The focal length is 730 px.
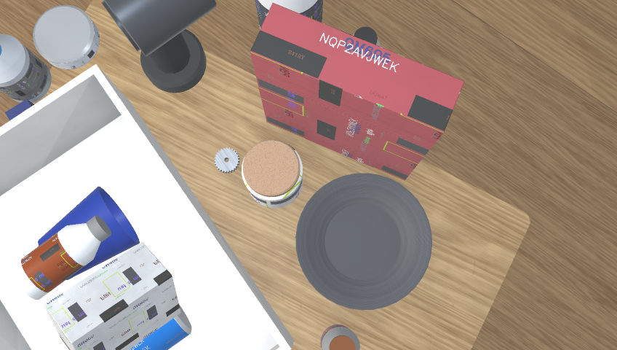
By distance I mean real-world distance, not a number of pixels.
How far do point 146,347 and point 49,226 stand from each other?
0.752 feet

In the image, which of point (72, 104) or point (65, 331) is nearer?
point (65, 331)

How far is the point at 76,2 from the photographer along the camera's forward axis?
1.051 m

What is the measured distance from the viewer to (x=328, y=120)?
86.2 cm

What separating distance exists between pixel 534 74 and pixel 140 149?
0.563 m

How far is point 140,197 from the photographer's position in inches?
39.39

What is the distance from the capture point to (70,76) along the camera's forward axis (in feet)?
3.386

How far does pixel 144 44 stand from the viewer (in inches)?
22.93

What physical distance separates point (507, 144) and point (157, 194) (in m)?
0.490

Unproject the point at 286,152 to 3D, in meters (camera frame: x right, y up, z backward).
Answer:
(-0.028, 0.028, -0.906)

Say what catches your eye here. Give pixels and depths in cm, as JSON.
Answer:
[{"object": "plate", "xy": [364, 241], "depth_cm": 98.9}, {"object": "can", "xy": [66, 36], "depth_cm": 100.5}]

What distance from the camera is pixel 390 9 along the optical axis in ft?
3.441

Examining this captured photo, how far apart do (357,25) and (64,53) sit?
16.18 inches

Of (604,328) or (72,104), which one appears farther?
(604,328)

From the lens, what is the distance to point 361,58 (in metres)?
0.725

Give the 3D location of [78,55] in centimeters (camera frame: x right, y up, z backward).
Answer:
(-31.6, 16.5, -100.2)

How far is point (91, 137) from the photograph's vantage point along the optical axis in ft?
3.328

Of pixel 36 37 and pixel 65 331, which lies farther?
pixel 36 37
